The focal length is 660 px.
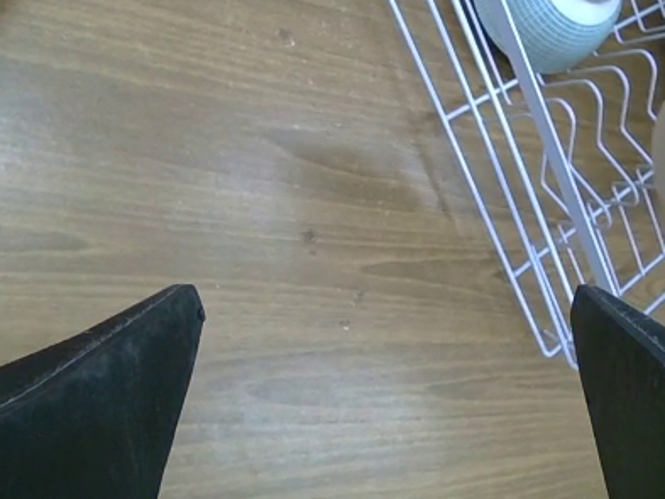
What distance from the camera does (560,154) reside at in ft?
1.02

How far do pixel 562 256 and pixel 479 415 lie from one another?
12.8 cm

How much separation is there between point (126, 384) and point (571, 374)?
1.337 ft

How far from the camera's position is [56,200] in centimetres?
32.0

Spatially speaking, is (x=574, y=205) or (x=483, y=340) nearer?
(x=574, y=205)

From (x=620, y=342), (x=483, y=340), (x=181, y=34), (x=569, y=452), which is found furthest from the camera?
(x=569, y=452)

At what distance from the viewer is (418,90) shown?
406 mm

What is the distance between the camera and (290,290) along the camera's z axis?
0.37 meters

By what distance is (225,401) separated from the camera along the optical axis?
35.5 cm

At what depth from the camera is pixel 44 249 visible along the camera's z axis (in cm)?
31.8

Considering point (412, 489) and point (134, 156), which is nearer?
point (134, 156)

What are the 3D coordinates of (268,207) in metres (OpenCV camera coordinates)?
(-0.034, -0.023, 0.364)

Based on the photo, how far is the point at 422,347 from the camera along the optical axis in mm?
407

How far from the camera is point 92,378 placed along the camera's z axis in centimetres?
10.8

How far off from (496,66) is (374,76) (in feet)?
0.29

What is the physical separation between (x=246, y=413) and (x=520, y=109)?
0.27m

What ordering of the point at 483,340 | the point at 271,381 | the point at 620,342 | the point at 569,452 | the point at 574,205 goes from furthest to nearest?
the point at 569,452
the point at 483,340
the point at 271,381
the point at 574,205
the point at 620,342

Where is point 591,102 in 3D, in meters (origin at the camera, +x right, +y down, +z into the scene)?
(0.194, -0.110, 0.473)

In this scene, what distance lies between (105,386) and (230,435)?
0.838 ft

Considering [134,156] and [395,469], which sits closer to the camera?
[134,156]

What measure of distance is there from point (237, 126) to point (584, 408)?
0.32m

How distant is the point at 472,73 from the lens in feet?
1.39

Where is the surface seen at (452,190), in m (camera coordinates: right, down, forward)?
(0.077, -0.038, 0.418)
